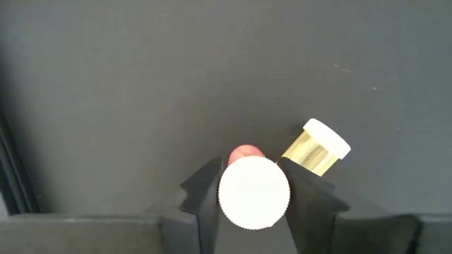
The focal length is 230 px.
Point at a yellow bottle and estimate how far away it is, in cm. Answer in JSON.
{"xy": [318, 147], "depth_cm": 12.1}
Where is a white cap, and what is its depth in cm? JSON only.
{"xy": [253, 193], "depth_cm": 7.9}
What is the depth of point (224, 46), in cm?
14.0
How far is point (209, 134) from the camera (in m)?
0.142
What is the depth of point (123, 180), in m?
0.142
